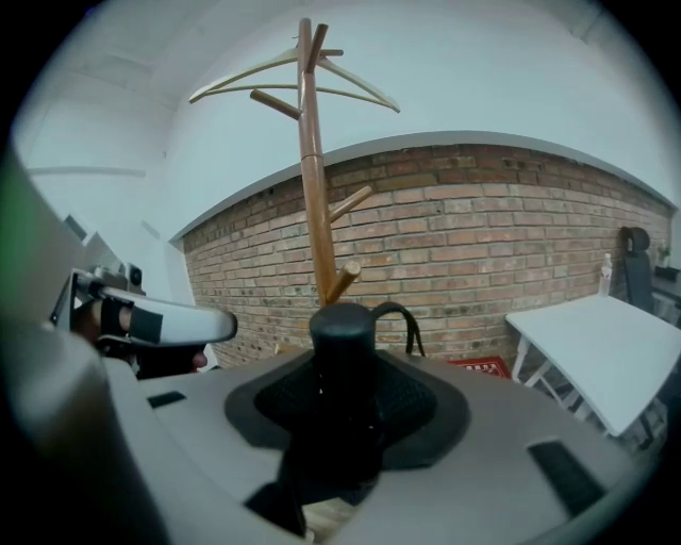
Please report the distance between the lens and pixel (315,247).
About 217mm.

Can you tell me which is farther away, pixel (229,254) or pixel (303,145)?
Pixel (229,254).

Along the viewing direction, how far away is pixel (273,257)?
About 799mm.

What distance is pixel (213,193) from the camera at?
About 686mm.

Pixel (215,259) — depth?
About 989mm.

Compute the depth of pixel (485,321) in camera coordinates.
About 541mm.

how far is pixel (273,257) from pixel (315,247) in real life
About 670mm.

